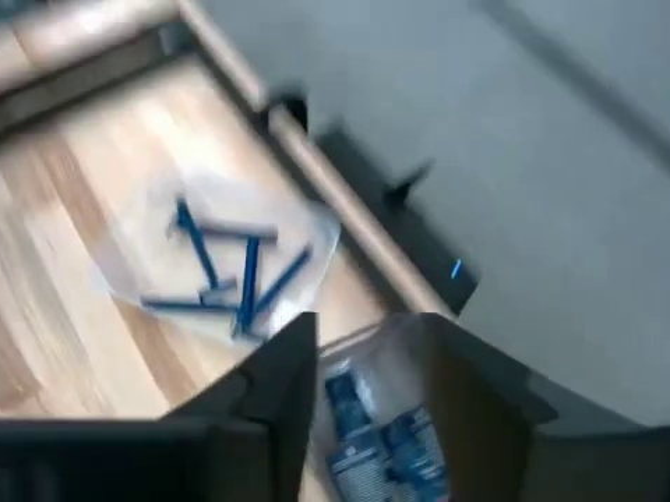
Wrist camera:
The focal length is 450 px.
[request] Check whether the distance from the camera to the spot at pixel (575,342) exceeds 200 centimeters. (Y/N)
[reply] N
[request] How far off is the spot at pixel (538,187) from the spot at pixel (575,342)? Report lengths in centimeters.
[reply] ~48.8 centimeters
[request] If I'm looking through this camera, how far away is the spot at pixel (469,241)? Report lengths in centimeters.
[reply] ~134.9 centimeters
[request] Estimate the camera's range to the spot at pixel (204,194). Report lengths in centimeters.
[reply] ~49.4 centimeters
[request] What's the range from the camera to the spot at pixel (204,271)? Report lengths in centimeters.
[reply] ~45.4 centimeters
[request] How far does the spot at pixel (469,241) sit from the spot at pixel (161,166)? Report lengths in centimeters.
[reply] ~103.2 centimeters
